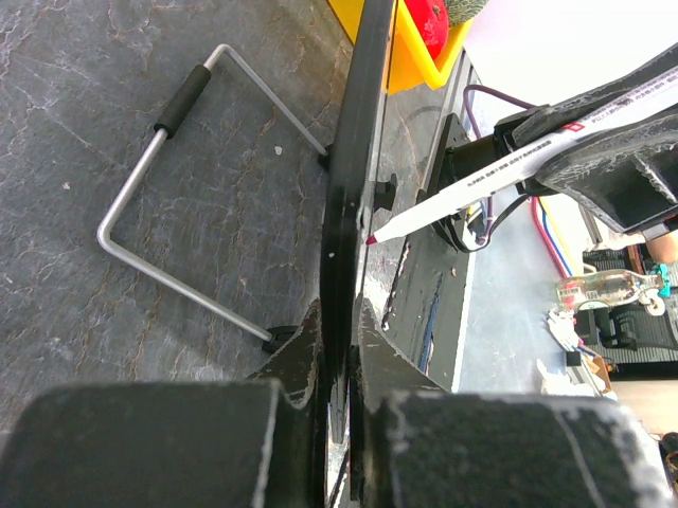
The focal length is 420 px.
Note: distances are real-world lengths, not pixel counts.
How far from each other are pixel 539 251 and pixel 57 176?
786mm

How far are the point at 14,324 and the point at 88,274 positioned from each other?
3.1cm

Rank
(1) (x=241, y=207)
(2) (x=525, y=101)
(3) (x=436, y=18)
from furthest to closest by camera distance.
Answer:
(2) (x=525, y=101) → (3) (x=436, y=18) → (1) (x=241, y=207)

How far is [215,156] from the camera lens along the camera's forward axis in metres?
0.239

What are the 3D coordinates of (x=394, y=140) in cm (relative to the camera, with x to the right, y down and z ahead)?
(5.0, -11.7, 42.1)

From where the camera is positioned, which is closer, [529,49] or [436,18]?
[436,18]

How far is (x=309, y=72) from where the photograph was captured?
0.331 meters

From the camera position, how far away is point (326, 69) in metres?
0.350

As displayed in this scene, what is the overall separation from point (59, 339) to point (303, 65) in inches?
10.20

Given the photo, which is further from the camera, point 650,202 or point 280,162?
point 280,162

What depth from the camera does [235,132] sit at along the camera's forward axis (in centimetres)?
25.5

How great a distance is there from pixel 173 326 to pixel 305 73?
8.81 inches

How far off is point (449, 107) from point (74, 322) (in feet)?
1.733

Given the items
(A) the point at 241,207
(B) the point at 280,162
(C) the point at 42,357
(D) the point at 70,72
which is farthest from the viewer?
(B) the point at 280,162

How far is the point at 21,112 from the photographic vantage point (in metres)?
0.167

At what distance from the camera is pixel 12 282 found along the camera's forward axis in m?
0.153

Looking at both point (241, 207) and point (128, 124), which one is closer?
point (128, 124)

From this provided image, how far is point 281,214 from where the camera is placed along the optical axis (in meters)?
0.271

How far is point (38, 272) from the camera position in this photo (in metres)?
0.160

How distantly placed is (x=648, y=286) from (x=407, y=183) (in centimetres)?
57.3

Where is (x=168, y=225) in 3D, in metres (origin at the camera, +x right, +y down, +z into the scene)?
(-0.088, -0.015, 0.207)

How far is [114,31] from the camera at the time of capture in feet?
0.676

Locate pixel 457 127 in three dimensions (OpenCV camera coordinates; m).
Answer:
(0.144, -0.165, 0.536)
